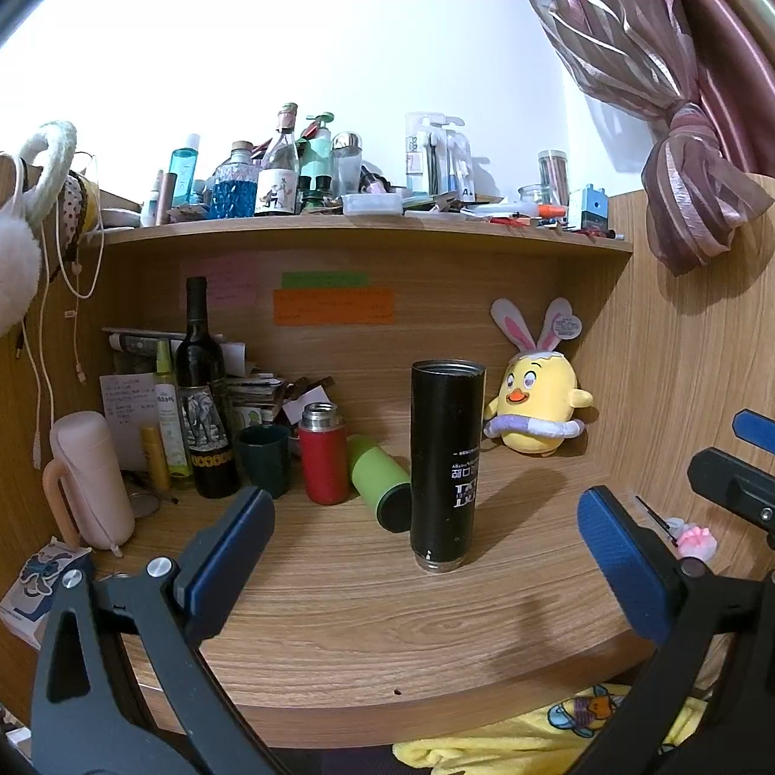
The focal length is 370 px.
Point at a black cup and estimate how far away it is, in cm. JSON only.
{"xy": [276, 458], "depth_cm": 43.8}
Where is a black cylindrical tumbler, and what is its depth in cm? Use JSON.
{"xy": [445, 388], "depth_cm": 28.9}
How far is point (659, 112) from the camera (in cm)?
32.2
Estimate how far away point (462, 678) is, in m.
0.215
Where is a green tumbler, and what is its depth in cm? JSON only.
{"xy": [382, 483], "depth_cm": 41.1}
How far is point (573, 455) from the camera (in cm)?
62.0
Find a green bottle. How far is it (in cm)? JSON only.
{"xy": [166, 394], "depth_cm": 40.7}
